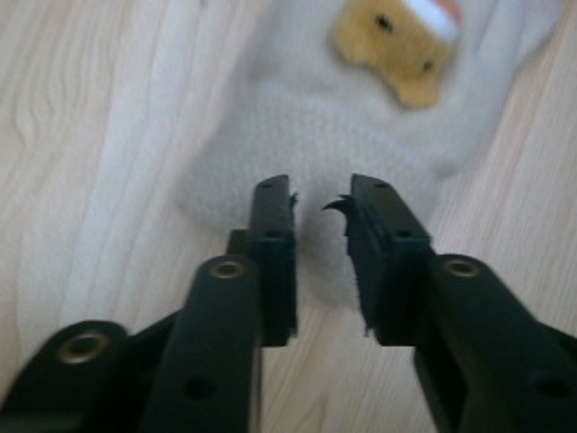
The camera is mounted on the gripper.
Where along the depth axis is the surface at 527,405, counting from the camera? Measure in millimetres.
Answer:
47 mm
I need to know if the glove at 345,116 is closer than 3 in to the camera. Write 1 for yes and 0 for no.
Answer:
0
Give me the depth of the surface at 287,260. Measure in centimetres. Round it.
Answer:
8 cm
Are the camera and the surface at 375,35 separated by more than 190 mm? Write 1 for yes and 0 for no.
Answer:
0
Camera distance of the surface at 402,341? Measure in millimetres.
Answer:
86 mm
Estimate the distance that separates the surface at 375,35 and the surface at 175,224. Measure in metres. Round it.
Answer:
0.10 m
